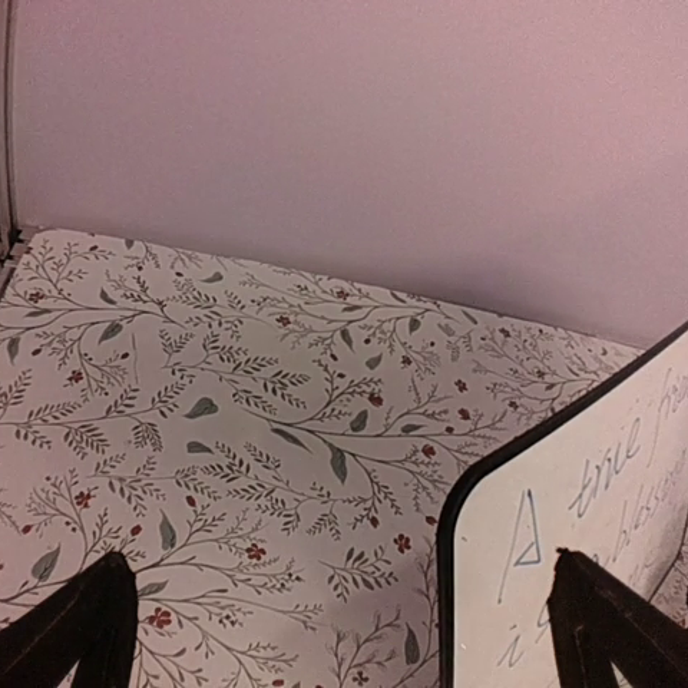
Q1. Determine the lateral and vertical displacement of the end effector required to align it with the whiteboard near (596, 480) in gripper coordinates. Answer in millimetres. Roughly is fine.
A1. right: 148 mm and down: 96 mm

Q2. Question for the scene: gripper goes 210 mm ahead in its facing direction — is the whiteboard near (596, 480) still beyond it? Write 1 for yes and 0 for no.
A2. 0

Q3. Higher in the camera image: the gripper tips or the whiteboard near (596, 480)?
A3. the whiteboard near (596, 480)

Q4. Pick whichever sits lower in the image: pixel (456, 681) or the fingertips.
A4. pixel (456, 681)

